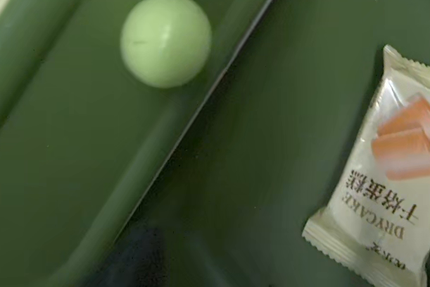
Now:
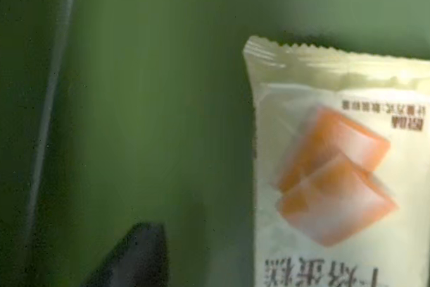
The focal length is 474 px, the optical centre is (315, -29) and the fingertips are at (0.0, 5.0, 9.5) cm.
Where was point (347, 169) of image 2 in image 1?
[421, 138]
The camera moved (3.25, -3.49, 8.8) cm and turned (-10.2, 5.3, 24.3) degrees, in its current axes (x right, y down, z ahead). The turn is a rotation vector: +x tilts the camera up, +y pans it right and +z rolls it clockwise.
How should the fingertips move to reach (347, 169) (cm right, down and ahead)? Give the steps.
Match in image 1: (421, 138)
Lens distortion: small
Corrected for the turn = (421, 138) rotated by (10.2, -5.3, -24.3) degrees = (413, 2)
Parallax in y = 2 − 169 = -167 px
Pixels from centre = 2 − (-29) = 31 px
Depth = (focal length × move down − pixels from centre × move ahead) ÷ parallax = (474 × (-3.49) − 31 × 8.8) ÷ (-167) = (-1654.26 − 272.8) ÷ (-167) = -1927.06 ÷ (-167) = 11.5 cm
Right of the camera ≈ 0.8 cm
Down from the camera ≈ 4.5 cm
Offset = (right, down, depth) − fingertips = (0.8, 4.5, 11.5) − (0.0, 5.0, 9.5) = (0.8, -0.5, 2.0) cm
Between the fingers? no
